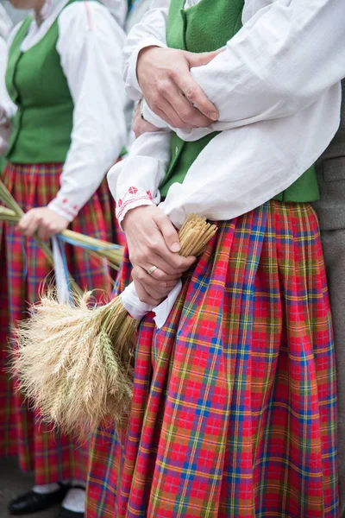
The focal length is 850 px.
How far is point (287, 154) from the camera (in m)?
1.445
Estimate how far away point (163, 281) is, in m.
1.494
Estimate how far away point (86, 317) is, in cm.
165.4
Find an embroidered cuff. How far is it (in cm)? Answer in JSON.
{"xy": [132, 202], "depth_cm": 153.2}
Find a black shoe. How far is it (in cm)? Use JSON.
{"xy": [36, 502], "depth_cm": 237.1}
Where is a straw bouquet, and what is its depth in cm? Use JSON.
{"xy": [85, 352], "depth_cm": 158.2}
